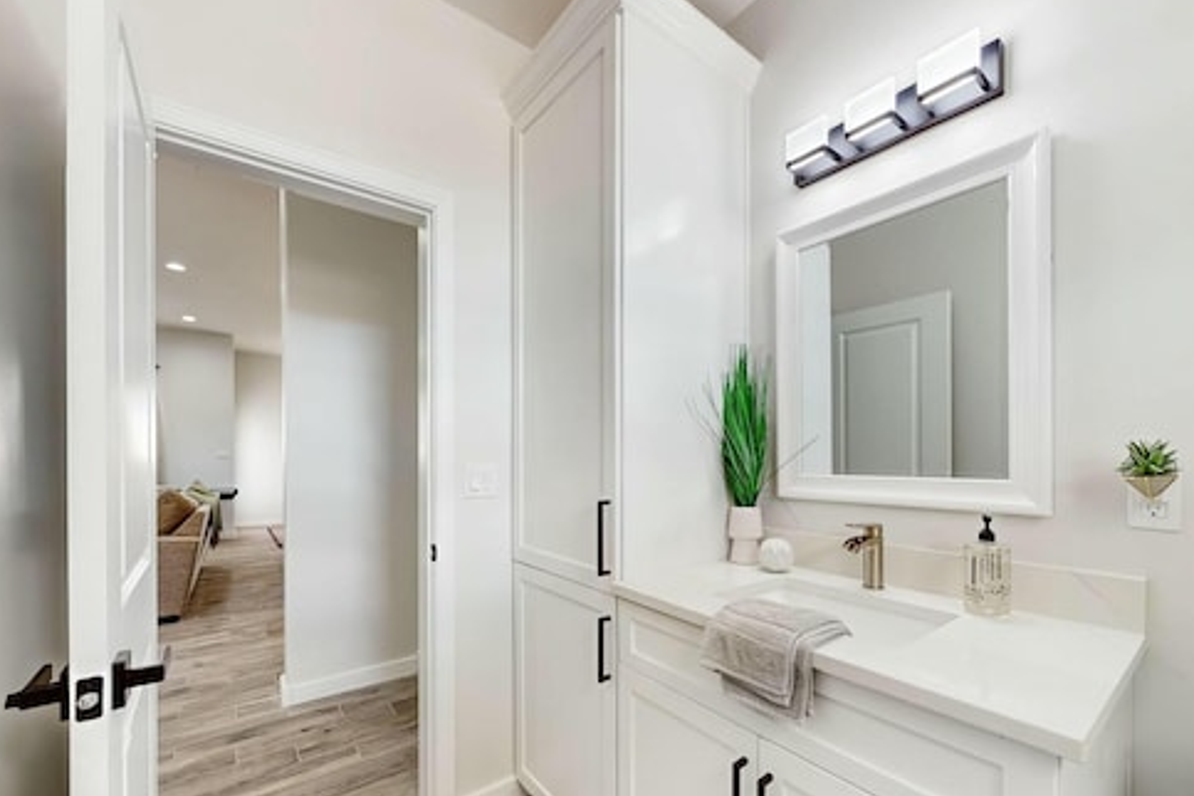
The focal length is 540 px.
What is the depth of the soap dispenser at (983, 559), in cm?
123.1
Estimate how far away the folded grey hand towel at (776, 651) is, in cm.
106.5
